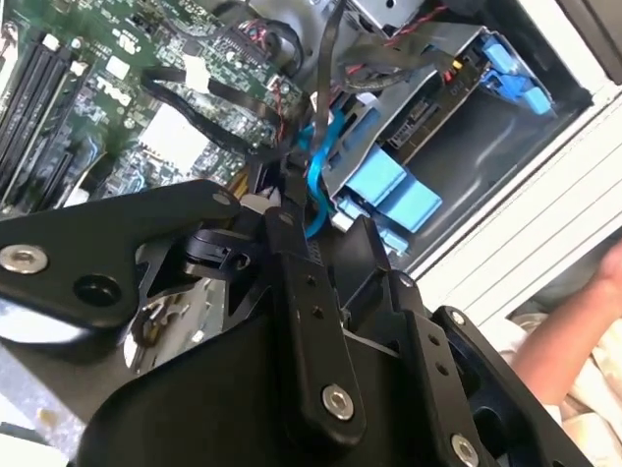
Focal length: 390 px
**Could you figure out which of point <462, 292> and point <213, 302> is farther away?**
I'd go with point <462, 292>.

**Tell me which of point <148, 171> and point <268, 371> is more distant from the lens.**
Probably point <148, 171>.

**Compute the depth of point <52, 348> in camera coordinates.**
About 0.063 meters from the camera.

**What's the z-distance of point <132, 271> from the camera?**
I'd say 0.072 meters.

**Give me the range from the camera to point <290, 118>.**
The depth is 0.309 meters.

